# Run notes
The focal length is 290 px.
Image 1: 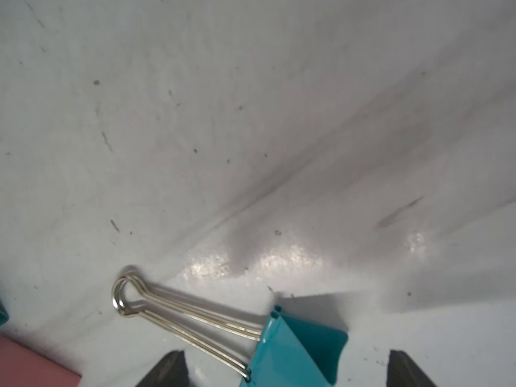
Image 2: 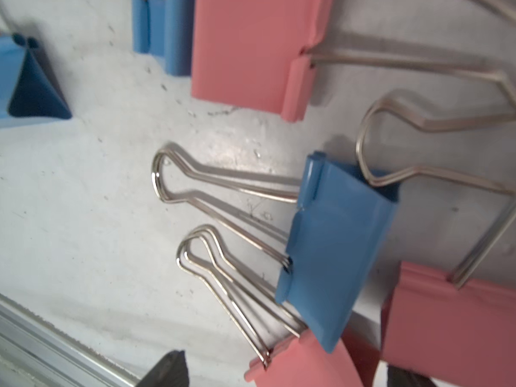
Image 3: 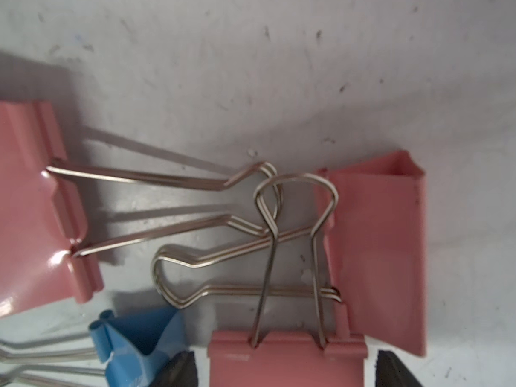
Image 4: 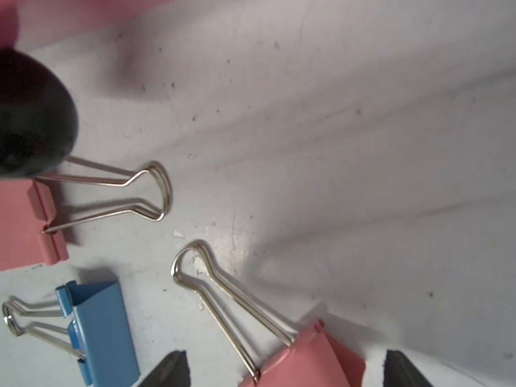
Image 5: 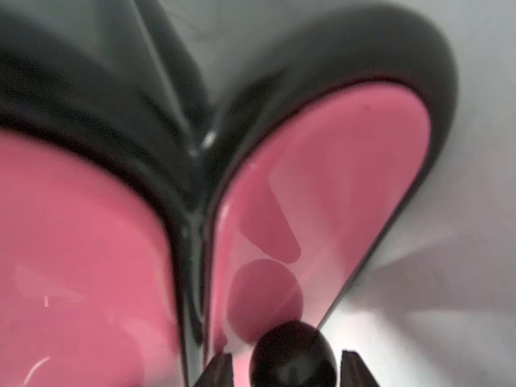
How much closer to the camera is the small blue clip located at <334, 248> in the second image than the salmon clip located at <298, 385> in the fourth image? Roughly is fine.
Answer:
26mm
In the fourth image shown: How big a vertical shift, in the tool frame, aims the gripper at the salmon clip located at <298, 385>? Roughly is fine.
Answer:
11mm down
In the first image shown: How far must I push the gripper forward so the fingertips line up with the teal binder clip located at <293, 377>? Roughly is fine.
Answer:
approximately 5mm
